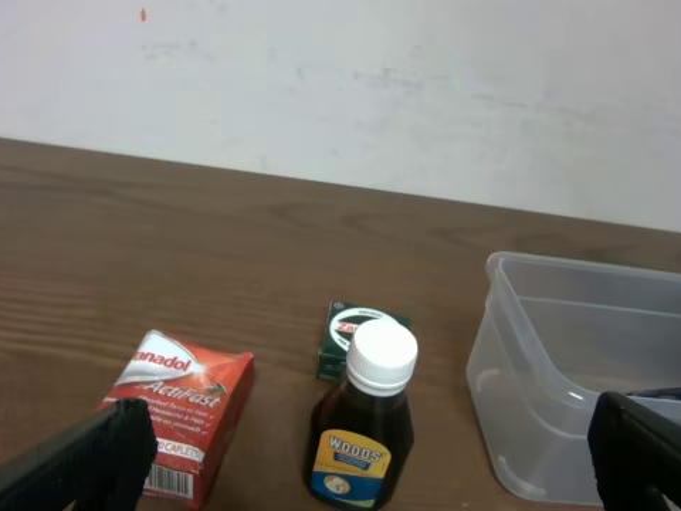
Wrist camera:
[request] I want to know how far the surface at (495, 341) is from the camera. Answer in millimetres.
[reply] 288 mm or so.
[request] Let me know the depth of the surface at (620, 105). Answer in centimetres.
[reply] About 53.5 cm.
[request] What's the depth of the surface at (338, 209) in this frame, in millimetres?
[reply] Close to 553 mm.
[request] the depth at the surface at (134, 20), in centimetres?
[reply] It's 49.5 cm away.
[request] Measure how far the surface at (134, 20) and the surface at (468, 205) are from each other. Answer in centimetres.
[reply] They're about 44.7 cm apart.
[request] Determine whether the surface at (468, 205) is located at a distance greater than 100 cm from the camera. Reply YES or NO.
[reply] NO
